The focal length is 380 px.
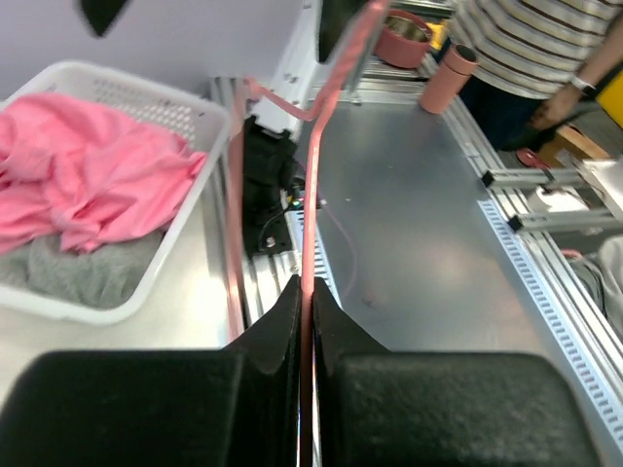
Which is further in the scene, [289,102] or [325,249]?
[325,249]

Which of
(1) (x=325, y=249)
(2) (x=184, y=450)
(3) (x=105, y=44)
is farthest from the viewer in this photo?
(3) (x=105, y=44)

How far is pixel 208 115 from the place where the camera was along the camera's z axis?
1.812 ft

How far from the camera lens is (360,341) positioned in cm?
8.4

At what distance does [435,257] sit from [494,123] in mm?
703

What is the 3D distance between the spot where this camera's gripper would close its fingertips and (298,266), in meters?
0.406

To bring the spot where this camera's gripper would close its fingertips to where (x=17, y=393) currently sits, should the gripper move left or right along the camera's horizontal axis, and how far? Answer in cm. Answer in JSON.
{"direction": "left", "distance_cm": 2.3}

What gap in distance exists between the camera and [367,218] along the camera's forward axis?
63.8 cm

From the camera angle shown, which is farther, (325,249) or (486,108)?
(486,108)

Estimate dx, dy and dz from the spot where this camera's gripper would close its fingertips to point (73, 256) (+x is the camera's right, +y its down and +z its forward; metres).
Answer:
(-0.255, 0.001, 0.254)

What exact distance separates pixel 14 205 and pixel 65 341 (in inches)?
6.40

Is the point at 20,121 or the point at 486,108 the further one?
the point at 486,108

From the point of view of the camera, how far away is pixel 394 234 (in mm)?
632

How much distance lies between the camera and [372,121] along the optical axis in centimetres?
79.0

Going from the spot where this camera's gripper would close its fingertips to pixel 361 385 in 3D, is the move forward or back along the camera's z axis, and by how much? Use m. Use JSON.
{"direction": "back", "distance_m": 0.117}

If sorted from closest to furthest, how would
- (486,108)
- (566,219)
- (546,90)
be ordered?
(566,219) → (546,90) → (486,108)

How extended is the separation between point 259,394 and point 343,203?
0.607m

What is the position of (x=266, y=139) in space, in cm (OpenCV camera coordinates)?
(-5.9, -12.3, 47.8)

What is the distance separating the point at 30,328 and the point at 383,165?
23.31 inches

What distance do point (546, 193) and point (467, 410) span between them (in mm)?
899

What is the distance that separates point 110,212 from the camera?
0.421 meters

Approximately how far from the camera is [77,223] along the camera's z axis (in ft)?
1.299

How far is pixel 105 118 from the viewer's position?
442 millimetres

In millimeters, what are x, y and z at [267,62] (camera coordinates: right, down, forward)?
(-91, -348, 753)

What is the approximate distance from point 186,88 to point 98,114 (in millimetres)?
346

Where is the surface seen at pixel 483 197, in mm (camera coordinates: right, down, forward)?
(334, -79, 741)

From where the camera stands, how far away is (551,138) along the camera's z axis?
1.767 meters
